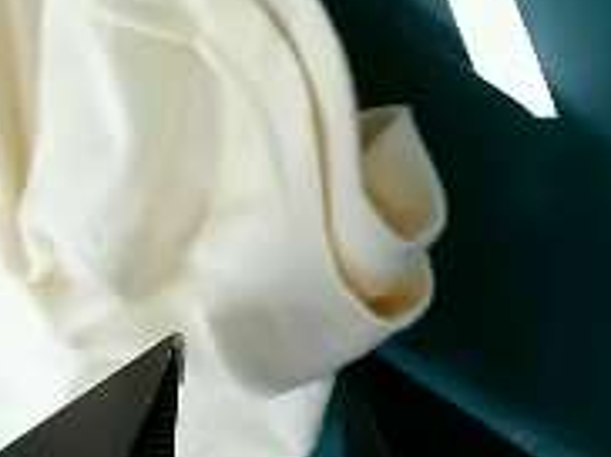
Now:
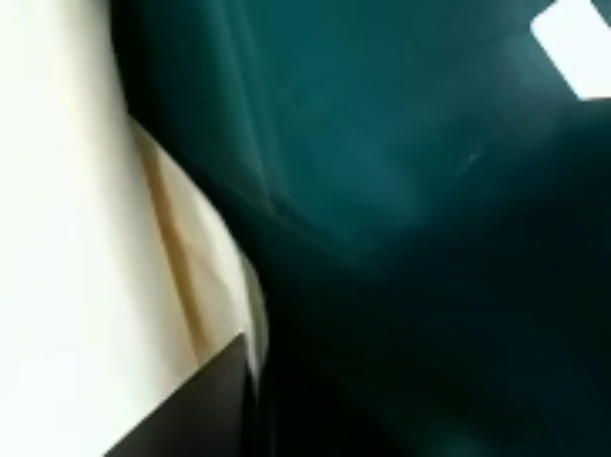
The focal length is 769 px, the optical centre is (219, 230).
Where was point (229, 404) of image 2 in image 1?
on the gripper
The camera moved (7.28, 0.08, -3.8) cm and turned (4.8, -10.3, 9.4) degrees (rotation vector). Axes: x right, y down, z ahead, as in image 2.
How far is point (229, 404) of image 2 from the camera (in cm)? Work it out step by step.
In image 1: it moves with the camera, so can't triangulate
Depth by eye ≈ 12.9 cm
